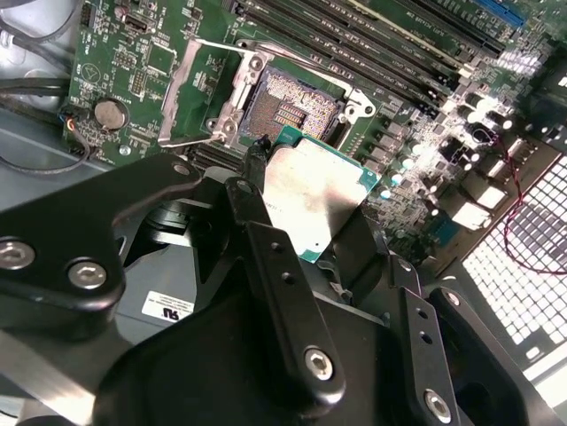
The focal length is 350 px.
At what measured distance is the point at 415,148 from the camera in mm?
251

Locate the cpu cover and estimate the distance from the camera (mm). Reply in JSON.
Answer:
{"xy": [178, 82], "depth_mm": 176}

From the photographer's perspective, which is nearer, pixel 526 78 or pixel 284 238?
pixel 284 238

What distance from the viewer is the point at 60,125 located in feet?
0.864

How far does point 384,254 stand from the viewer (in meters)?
0.128

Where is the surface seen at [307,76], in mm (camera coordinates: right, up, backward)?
(17, 88, -230)

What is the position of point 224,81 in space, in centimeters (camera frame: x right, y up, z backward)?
(-3.9, 8.6, -23.3)

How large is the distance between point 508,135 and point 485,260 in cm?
9.0

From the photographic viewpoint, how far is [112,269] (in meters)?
0.065

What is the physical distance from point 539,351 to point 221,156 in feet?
0.752

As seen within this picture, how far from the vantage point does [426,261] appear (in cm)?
28.5

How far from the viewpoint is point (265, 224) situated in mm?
98

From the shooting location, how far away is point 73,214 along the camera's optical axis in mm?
72

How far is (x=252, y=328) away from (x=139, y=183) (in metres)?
0.048

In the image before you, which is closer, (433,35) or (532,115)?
(433,35)

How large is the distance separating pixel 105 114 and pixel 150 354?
0.223 meters

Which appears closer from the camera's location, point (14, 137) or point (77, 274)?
point (77, 274)

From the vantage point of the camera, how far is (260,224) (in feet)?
0.309
